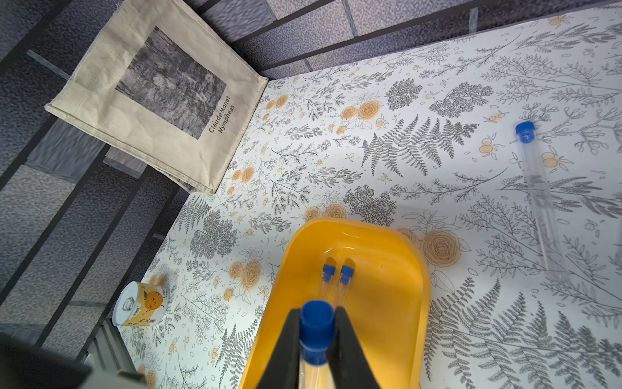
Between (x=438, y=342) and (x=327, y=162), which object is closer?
(x=438, y=342)

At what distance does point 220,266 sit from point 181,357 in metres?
0.148

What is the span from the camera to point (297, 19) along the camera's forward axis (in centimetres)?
48.1

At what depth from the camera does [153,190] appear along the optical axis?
59.8cm

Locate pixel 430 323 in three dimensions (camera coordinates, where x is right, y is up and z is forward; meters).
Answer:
(0.120, -0.123, 0.225)

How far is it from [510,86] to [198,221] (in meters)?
0.613

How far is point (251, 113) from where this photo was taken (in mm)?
605

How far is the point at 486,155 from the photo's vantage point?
0.868 feet

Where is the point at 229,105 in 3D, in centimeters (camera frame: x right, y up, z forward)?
(-21.9, 22.0, 56.7)

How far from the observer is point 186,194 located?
2.186 feet

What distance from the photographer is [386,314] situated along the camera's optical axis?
0.245 meters

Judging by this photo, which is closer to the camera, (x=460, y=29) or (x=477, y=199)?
(x=477, y=199)

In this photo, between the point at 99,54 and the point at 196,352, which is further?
the point at 99,54

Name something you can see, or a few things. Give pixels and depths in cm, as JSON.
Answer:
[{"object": "loose tube", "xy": [539, 188], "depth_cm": 22.6}, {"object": "yellow tray", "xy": [386, 320], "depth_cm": 24.3}, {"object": "counter", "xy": [370, 152], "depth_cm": 35.3}, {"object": "coarse-weave canvas tote bag", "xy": [151, 101], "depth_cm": 46.2}, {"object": "small printed can", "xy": [141, 304], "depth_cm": 40.9}]

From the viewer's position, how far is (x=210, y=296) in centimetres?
39.9

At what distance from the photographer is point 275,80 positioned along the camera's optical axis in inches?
24.47

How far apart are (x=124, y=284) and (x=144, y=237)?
120 millimetres

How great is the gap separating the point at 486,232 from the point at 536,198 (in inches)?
2.25
